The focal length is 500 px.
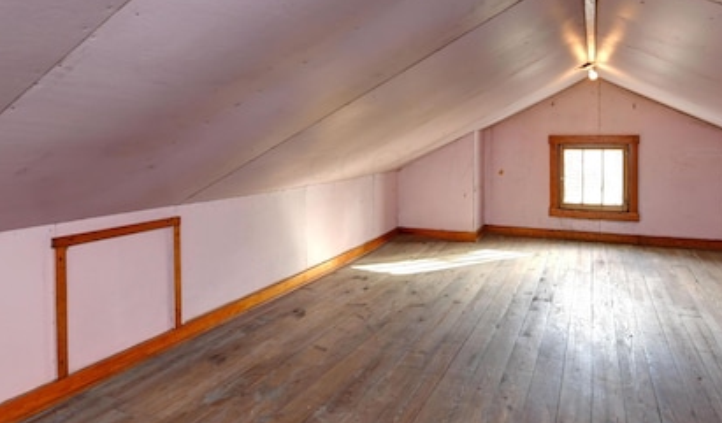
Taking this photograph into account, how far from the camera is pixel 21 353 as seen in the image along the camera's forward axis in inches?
103

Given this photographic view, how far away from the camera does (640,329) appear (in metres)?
3.27

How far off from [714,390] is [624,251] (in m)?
3.33

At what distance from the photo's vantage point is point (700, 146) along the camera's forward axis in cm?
544

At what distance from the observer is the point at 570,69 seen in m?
4.48

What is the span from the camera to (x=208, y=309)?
3662 mm

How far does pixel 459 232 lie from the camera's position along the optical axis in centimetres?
637

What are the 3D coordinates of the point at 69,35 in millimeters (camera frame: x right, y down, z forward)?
(-679, -420, 1237)

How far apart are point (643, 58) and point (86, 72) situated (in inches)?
134

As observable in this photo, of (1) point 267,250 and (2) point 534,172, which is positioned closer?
(1) point 267,250

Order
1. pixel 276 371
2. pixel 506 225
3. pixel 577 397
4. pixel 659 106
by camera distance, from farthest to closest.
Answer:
1. pixel 506 225
2. pixel 659 106
3. pixel 276 371
4. pixel 577 397

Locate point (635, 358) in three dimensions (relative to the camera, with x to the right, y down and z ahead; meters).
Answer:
(1.60, 0.85, 2.83)

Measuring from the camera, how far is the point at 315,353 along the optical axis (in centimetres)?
314

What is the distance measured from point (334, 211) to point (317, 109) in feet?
8.52

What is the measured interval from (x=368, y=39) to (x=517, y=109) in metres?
4.44

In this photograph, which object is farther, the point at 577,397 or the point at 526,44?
the point at 526,44

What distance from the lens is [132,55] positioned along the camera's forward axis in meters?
1.42

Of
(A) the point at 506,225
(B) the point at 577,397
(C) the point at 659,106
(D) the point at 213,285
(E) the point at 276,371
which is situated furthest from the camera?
(A) the point at 506,225

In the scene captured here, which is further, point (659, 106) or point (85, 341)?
point (659, 106)

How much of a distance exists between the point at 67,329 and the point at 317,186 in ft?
8.08

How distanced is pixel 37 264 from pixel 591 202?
5.82 m

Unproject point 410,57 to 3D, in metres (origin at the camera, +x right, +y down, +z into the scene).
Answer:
(0.26, -0.80, 2.51)

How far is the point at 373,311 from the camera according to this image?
384 cm
